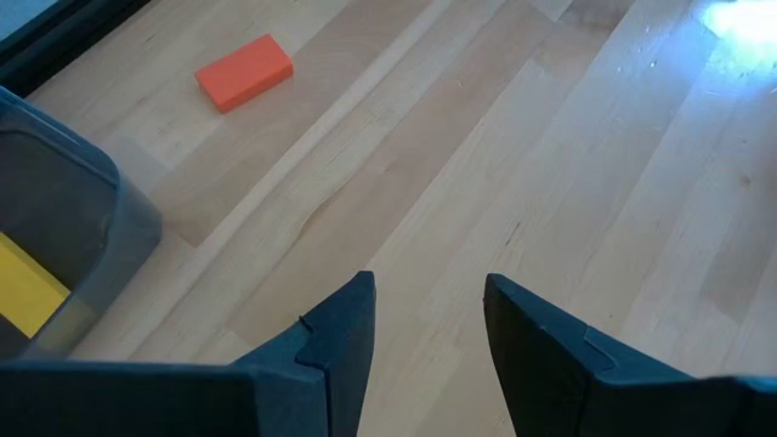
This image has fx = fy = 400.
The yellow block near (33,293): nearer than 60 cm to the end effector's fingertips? yes
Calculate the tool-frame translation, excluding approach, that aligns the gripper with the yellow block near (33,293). 20.9 cm to the left, 5.5 cm down
